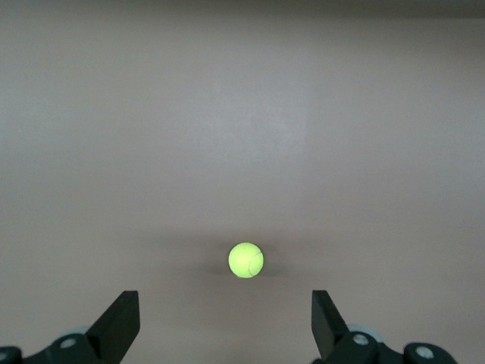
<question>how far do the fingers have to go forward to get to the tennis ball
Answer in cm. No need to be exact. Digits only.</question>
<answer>35</answer>
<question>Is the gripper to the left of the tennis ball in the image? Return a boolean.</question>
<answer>true</answer>
